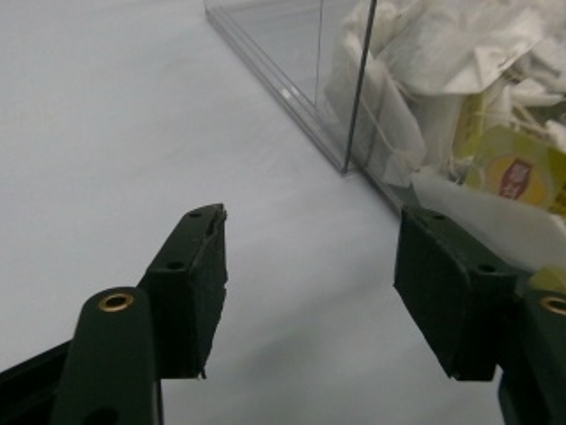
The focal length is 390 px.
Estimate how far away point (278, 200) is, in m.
0.166
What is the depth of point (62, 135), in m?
0.196
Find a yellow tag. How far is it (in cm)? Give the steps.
Pixel: (522, 170)
Endpoints: (528, 202), (553, 149)
Span in the image = sqrt((553 - 528)^2 + (202 - 149)^2) = 59 px
Physical span ≈ 1.5 cm
Depth = focal length * physical span / span in the image = 390 * 1.5 / 59 = 9.9 cm
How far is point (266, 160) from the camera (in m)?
0.182
